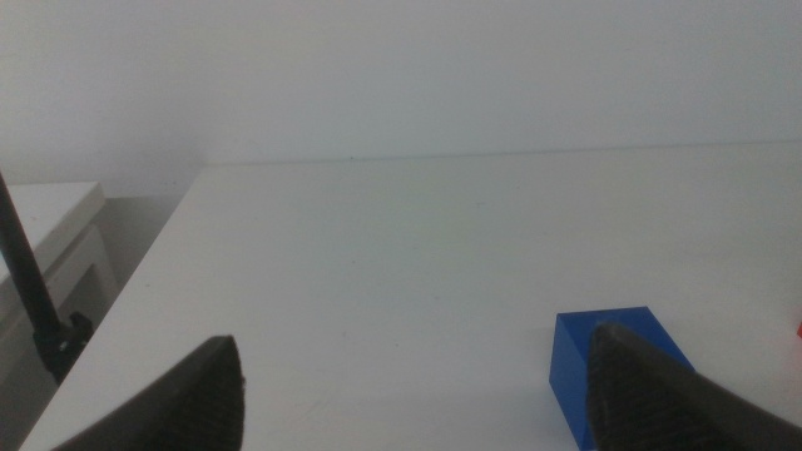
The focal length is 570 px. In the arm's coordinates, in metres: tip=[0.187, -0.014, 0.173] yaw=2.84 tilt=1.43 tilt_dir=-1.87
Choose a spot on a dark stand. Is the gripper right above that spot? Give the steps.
Dark stand: at (30, 301)
Spot straight below the gripper: below the image
Offset right in the image ~ -0.281 m
Offset up in the image ~ 0.257 m
Image right, in the arm's axes = (cos(yaw), sin(yaw)) = (cos(2.84), sin(2.84)) = (-0.955, 0.297)
Image up, in the arm's axes = (-sin(yaw), cos(yaw)) = (-0.297, -0.955)
Move = offset right * image right + offset up * image up = -0.281 * (-0.955, 0.297) + 0.257 * (-0.297, -0.955) = (0.192, -0.329) m
Goal = tip + move = (0.187, -0.014) + (0.192, -0.329) = (0.379, -0.343) m
Distance to move = sqrt(0.192**2 + (-0.329)**2) = 0.381 m
Lined up (within 0.02 m)? 0.381 >= 0.02, so no
